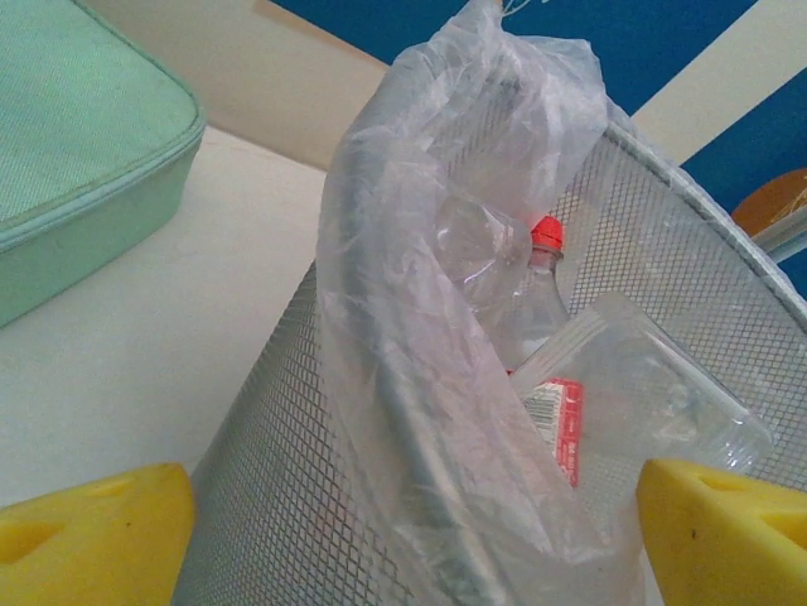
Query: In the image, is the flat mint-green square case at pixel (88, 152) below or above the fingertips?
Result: Above
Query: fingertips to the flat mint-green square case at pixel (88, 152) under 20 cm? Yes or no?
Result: No
